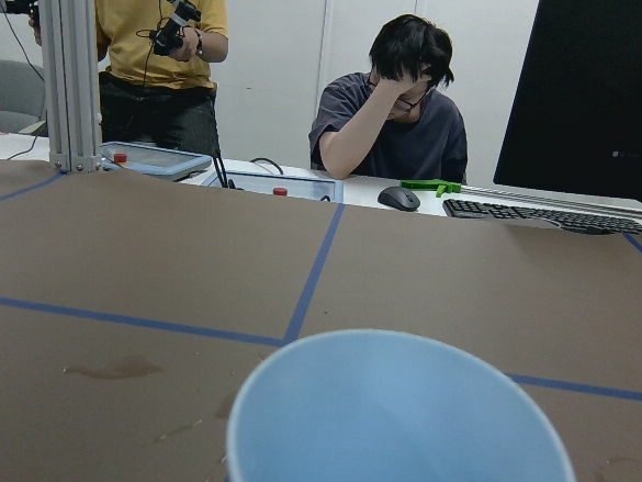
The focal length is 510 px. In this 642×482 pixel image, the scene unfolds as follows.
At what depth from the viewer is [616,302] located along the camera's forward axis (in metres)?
0.499

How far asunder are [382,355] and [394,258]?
0.394 m

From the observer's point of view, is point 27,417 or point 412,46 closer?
point 27,417

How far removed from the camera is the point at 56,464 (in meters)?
0.250

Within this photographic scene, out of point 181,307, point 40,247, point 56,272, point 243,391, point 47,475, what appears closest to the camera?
point 243,391

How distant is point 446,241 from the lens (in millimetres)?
628

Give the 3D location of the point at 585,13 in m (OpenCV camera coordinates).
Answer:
(0.379, -0.326, 0.722)

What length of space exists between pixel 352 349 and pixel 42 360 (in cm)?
25.5

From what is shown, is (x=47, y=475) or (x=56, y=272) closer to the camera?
(x=47, y=475)

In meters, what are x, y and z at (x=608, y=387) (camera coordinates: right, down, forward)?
(0.206, 0.104, 0.359)

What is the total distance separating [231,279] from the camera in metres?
0.467

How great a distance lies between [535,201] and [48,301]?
3.783 ft

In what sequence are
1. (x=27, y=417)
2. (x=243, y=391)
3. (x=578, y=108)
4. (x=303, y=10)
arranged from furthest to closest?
(x=303, y=10) > (x=578, y=108) > (x=27, y=417) > (x=243, y=391)

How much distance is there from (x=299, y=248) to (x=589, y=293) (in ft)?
1.001

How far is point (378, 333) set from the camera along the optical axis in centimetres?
16.8

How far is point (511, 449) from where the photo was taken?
0.146 meters

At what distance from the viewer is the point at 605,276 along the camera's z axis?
0.565 metres

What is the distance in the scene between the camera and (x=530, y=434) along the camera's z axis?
14.2 centimetres

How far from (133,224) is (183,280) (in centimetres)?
16.0

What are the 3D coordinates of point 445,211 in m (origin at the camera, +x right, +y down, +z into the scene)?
(0.282, -0.067, 1.149)

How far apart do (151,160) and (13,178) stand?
20.81 inches

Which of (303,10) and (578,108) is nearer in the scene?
(578,108)

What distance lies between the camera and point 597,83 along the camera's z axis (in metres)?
0.758
